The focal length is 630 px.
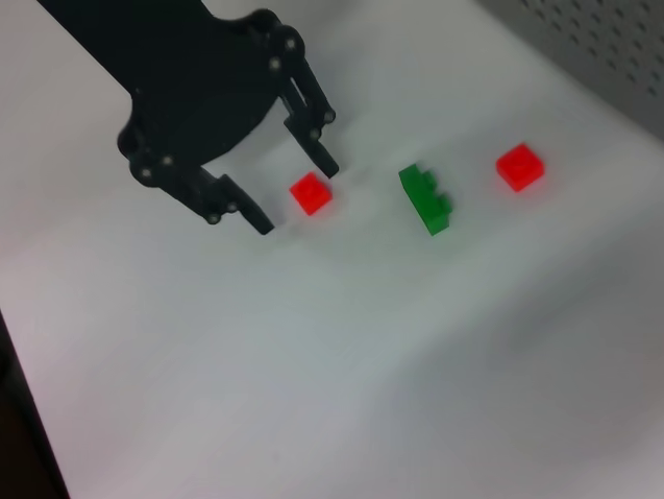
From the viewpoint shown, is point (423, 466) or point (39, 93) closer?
point (423, 466)

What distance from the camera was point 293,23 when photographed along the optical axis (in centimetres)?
38.0

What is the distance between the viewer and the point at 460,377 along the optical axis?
0.902 ft

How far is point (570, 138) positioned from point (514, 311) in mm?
89

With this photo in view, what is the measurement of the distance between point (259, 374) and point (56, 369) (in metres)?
0.118

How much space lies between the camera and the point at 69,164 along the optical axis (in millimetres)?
395

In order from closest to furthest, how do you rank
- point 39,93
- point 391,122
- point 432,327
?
point 432,327, point 391,122, point 39,93

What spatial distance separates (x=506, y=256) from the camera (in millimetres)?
288

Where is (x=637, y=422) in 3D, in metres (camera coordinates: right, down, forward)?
(0.119, 0.068, 0.248)

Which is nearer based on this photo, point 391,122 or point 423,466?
point 423,466

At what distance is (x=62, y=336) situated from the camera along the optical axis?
34.9 centimetres

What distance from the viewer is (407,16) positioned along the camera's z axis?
14.02 inches

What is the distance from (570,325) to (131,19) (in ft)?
0.674

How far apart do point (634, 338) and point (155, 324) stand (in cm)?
22.8

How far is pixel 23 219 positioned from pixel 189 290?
0.433ft

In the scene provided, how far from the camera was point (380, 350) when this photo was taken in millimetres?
290

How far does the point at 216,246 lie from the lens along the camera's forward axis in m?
0.339

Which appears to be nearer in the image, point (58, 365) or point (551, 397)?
point (551, 397)

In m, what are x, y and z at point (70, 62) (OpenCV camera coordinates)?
(-0.175, -0.125, 0.429)

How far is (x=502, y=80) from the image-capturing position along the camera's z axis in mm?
322

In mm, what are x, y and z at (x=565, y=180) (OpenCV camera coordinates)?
(108, -32, 293)

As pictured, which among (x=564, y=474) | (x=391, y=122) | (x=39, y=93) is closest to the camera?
(x=564, y=474)

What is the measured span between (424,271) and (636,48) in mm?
126
